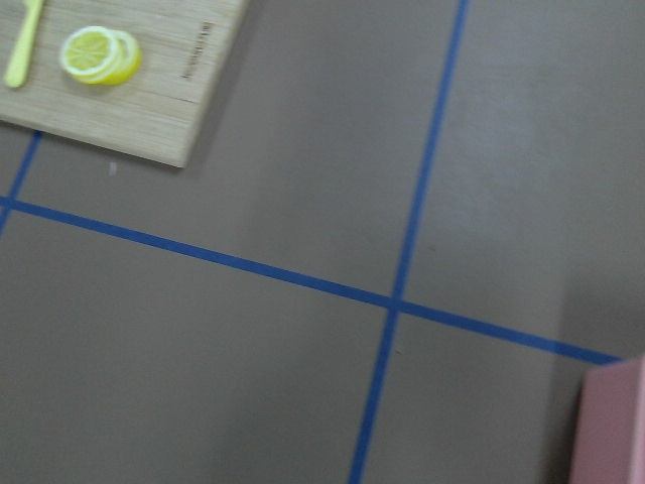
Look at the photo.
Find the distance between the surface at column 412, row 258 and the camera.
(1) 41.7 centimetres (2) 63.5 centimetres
(1) 41.7 centimetres
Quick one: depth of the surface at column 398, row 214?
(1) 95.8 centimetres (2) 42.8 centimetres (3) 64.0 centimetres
(2) 42.8 centimetres
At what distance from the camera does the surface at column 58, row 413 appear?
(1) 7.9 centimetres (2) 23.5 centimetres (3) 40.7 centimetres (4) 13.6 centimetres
(3) 40.7 centimetres
